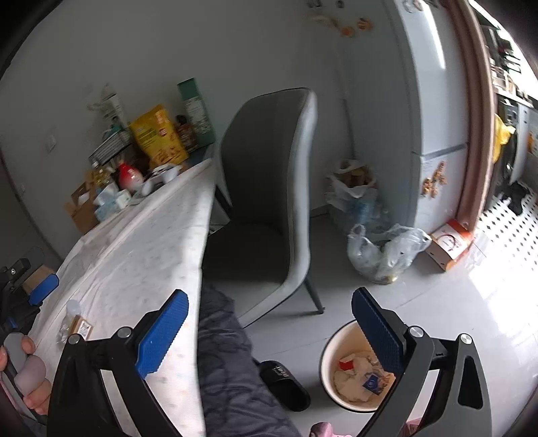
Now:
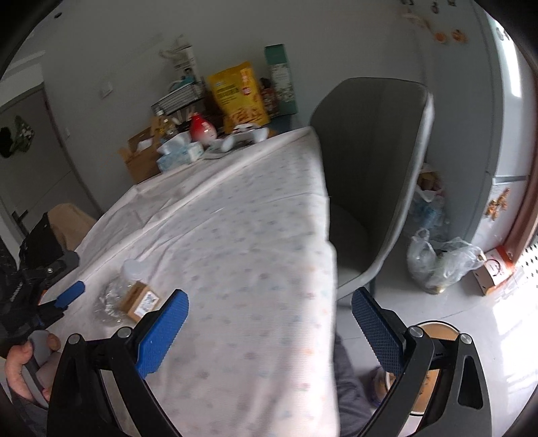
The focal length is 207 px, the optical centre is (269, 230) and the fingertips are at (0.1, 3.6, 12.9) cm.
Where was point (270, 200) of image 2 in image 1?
[161, 238]
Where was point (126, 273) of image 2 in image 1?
[69, 310]
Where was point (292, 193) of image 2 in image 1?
[176, 229]
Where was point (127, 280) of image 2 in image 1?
[71, 315]
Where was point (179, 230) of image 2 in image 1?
[105, 272]
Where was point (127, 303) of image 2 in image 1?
[71, 330]
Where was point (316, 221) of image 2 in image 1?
[187, 250]
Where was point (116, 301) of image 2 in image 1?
[67, 332]
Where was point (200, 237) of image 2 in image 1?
[116, 276]
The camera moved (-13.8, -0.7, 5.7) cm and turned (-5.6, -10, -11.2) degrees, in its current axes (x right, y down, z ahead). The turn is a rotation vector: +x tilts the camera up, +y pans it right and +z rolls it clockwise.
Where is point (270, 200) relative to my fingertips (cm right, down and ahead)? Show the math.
Same point in image 1: (161, 238)
Lens distortion: too large to triangulate
Depth ≈ 32.5 cm
Right of the camera = (x - centre x) × depth / focal length = (270 - 269) × 32.5 / 207 = 0.2 cm
Down from the camera = (y - centre y) × depth / focal length = (200 - 230) × 32.5 / 207 = -4.7 cm
From the fingertips = (right, down, depth) - fingertips = (0.2, -4.7, 32.5) - (0.1, 3.6, 12.9) = (0.1, -8.3, 19.6) cm
Between the fingers? no
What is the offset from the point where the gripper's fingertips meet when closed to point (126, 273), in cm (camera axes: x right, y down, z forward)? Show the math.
Same point in image 1: (69, 310)
Lens distortion: too large to triangulate
Depth ≈ 21.4 cm
Right of the camera ≈ -18.1 cm
Down from the camera ≈ 5.4 cm
From the fingertips = (right, down, depth) - fingertips = (-18.1, 5.4, 21.4) - (0.1, 3.6, 12.9) = (-18.2, 1.8, 8.5) cm
Between the fingers? no
